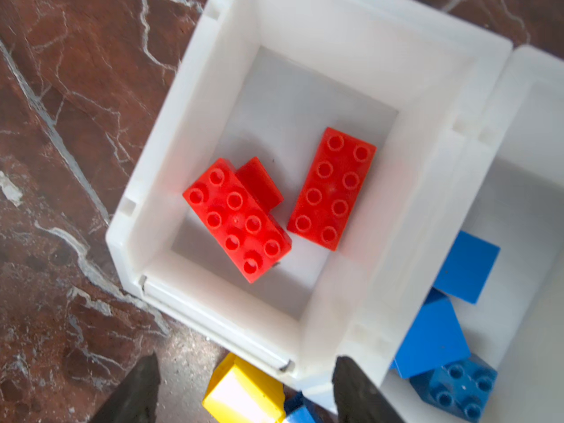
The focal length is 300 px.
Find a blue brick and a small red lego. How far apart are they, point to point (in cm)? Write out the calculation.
Blue brick: pixel (471, 257), depth ≈ 15.9 cm
Small red lego: pixel (343, 155), depth ≈ 17.9 cm
Offset across the image ≈ 8.1 cm
Depth offset = 17.9 - 15.9 = 2.0 cm
Straight-line distance = √(offset across the image² + depth offset²) = √(8.1² + 2.0²) = 8.3 cm
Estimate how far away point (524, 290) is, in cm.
18.6
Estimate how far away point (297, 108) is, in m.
0.20
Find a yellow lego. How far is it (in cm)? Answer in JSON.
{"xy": [245, 397], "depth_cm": 17.7}
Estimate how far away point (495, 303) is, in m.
0.19
